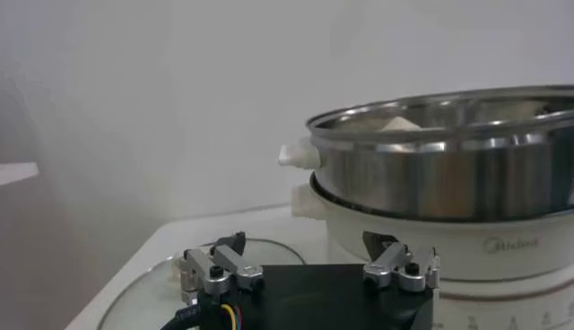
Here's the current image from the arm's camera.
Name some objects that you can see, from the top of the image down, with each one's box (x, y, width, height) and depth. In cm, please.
stainless steel steamer pot: [307, 85, 267, 136]; 19.8 cm
white food piece: [378, 117, 44, 15]; 40.8 cm
white electric cooker: [291, 185, 283, 145]; 22.9 cm

